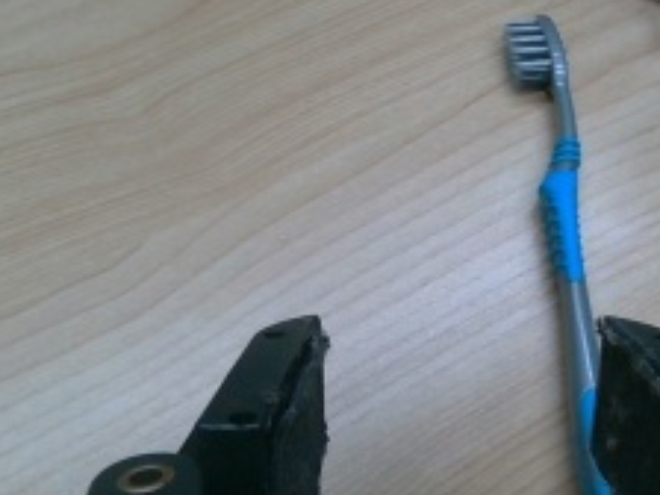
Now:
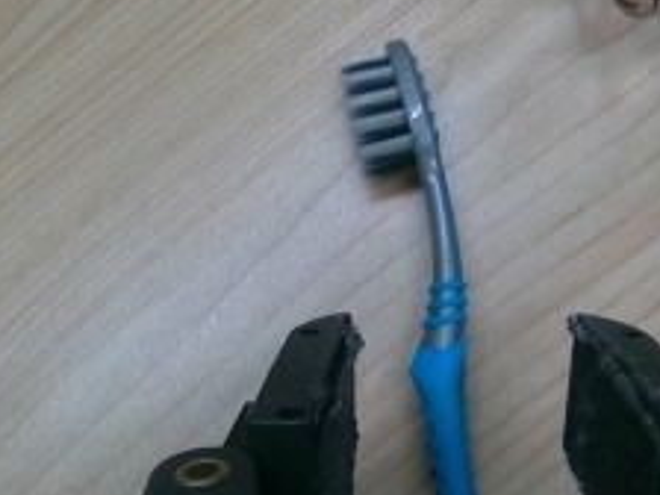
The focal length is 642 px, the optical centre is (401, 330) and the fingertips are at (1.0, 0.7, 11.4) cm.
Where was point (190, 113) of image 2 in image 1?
[396, 43]
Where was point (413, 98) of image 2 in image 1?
[554, 41]
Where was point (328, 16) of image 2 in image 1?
[493, 7]
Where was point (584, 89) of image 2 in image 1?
[657, 66]
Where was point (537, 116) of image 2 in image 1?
[626, 75]
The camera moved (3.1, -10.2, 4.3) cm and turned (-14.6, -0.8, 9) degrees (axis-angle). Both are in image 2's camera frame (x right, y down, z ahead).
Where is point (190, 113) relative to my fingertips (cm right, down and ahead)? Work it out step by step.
Match in image 1: (396, 43)
Lens distortion: small
With the camera's turn undone = (396, 43) rotated by (14.6, 0.8, -9) degrees = (338, -178)
Disparity in y = -178 - 113 = -291 px
Pixels from centre = -178 - 330 = -508 px
Depth = (focal length × move down - pixels from centre × move ahead) / disparity = (642 × (-10.2) - (-508) × 4.3) / (-291) = (-6548.4 - (-2184.4)) / (-291) = -4364 / (-291) = 15.0 cm
Right of the camera = (x - centre x) × depth / focal length = (190 - 401) × 15.0 / 642 = -4.9 cm
Down from the camera = (y - centre y) × depth / focal length = (113 - 330) × 15.0 / 642 = -5.1 cm
Offset = (right, down, depth) - fingertips = (-4.9, -5.1, 15.0) - (1.0, 0.7, 11.4) = (-5.9, -5.8, 3.6) cm
Between the fingers? no
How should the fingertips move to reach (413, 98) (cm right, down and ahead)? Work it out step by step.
Match in image 1: (554, 41)
Lens distortion: small
With the camera's turn undone = (554, 41) rotated by (14.6, 0.8, -9) degrees = (521, -215)
Disparity in y = -215 - 98 = -313 px
Pixels from centre = -215 - 330 = -545 px
Depth = (focal length × move down - pixels from centre × move ahead) / disparity = (642 × (-10.2) - (-545) × 4.3) / (-313) = (-6548.4 - (-2343.5)) / (-313) = -4204.9 / (-313) = 13.4 cm
Right of the camera = (x - centre x) × depth / focal length = (413 - 401) × 13.4 / 642 = 0.3 cm
Down from the camera = (y - centre y) × depth / focal length = (98 - 330) × 13.4 / 642 = -4.8 cm
Offset = (right, down, depth) - fingertips = (0.3, -4.8, 13.4) - (1.0, 0.7, 11.4) = (-0.7, -5.5, 2.0) cm
Between the fingers? no
